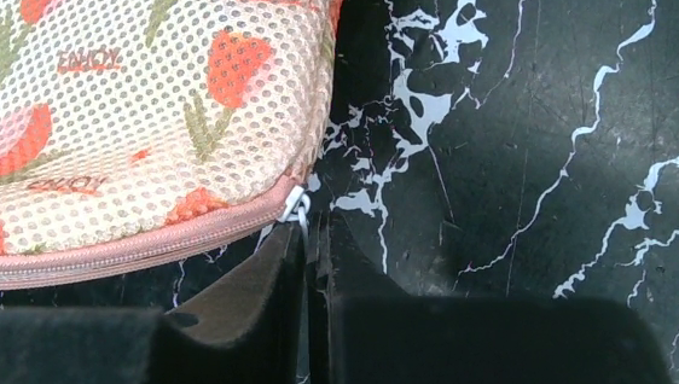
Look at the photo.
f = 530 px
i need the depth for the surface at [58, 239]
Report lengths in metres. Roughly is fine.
0.12 m.

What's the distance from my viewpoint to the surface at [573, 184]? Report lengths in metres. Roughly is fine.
Looks like 0.20 m.

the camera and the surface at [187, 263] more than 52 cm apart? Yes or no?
no

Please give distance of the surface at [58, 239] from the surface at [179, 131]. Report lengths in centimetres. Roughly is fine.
Approximately 4 cm.

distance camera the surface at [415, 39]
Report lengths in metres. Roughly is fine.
About 0.22 m.

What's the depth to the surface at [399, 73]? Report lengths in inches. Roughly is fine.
9 in or so.

